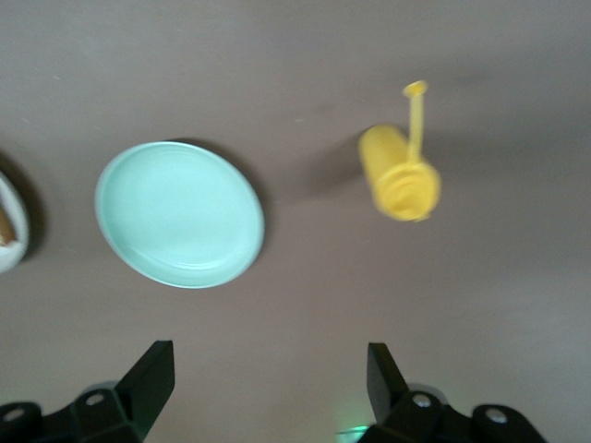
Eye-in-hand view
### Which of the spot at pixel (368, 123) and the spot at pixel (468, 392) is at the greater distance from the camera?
the spot at pixel (468, 392)

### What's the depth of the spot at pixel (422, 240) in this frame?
454 millimeters

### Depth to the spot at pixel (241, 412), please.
636 millimeters

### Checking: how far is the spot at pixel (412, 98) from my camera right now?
369 millimeters

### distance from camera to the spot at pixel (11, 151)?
426 millimeters

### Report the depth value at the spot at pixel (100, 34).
363 millimeters

